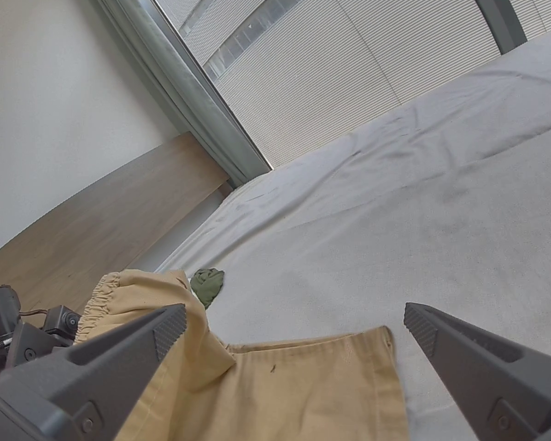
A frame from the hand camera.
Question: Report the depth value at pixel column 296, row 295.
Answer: The camera is 33.0cm from pixel column 296, row 295.

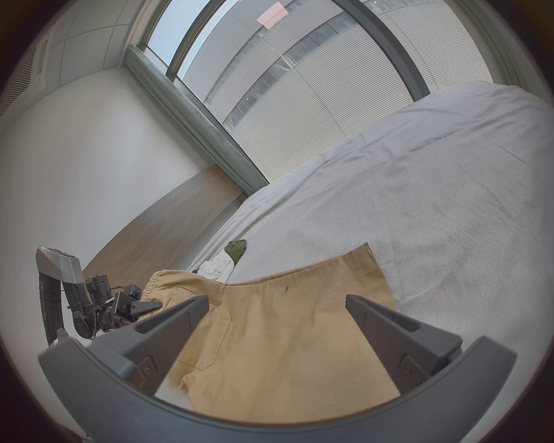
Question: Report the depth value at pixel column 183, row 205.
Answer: The camera is 100.4cm from pixel column 183, row 205.

